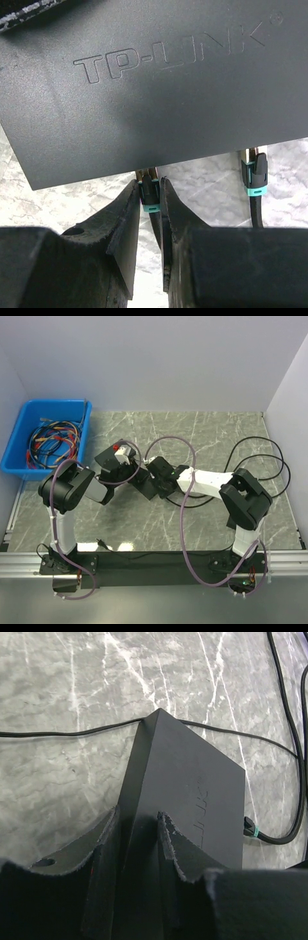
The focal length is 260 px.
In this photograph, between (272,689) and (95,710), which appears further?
(272,689)

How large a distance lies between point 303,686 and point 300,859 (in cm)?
31.8

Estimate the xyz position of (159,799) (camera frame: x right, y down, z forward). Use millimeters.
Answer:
(3, 8, 155)

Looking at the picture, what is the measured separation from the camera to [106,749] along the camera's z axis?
6.78 inches

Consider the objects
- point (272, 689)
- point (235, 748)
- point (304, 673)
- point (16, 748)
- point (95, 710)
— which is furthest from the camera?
point (304, 673)

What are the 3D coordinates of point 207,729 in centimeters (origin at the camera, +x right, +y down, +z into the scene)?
(5.1, -5.4, 25.0)

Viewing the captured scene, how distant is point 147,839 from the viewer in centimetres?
14.4

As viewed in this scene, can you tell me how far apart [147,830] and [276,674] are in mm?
379

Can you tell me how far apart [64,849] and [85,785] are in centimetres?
7.1

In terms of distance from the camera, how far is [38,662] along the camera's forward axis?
15.7 cm

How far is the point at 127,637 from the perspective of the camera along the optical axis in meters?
0.211

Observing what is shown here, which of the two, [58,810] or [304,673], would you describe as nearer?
[58,810]

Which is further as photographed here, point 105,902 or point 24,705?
point 24,705

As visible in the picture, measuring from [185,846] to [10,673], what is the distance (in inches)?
5.31

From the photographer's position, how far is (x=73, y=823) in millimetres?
146

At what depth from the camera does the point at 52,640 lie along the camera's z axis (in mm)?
167

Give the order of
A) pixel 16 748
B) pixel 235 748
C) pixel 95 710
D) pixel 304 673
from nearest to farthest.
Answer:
pixel 16 748
pixel 95 710
pixel 235 748
pixel 304 673

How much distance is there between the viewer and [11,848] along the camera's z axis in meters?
0.124

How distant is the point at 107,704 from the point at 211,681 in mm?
145

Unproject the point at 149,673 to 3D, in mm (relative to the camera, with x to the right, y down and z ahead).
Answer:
(-4, -95, 218)

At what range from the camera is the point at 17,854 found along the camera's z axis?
12.5cm

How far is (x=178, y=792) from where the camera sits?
0.166 m

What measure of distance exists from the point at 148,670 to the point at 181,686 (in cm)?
3.9
